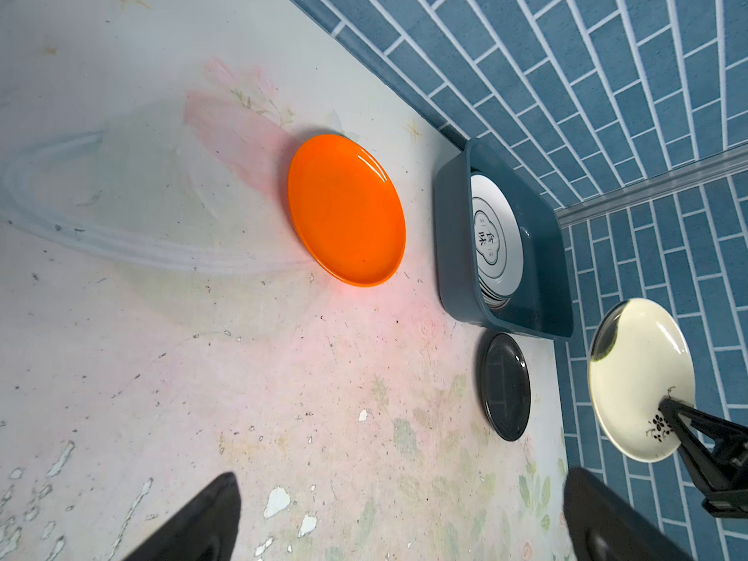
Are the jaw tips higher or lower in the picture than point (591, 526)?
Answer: higher
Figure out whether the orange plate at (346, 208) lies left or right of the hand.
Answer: left
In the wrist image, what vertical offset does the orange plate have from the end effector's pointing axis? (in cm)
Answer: 0.3 up
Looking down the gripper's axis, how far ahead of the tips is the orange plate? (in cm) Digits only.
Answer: 29.6
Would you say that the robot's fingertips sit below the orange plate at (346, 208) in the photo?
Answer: yes
